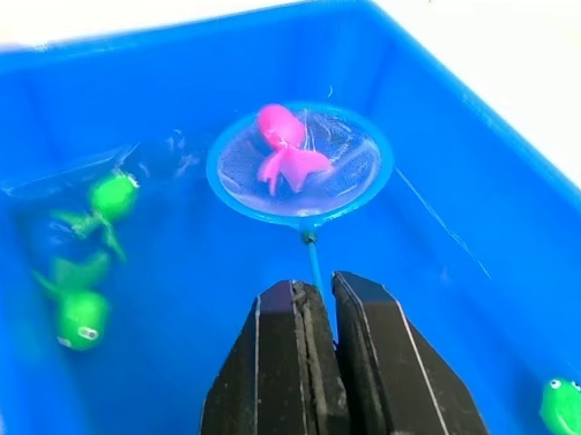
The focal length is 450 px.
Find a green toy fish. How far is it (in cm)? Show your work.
Position in the image: (112, 196)
Edges: (88, 235), (121, 173)
Size in pixels = √((121 − 88)² + (235 − 173)²) = 70 px
True size ≈ 3.1 cm
Depth = focal length × true size / size in pixels = 450 × 3.1 / 70 = 19.9 cm
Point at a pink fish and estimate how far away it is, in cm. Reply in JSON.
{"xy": [284, 133], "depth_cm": 17.9}
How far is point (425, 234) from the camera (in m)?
0.221
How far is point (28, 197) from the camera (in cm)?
20.4
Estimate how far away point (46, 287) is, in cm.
17.7
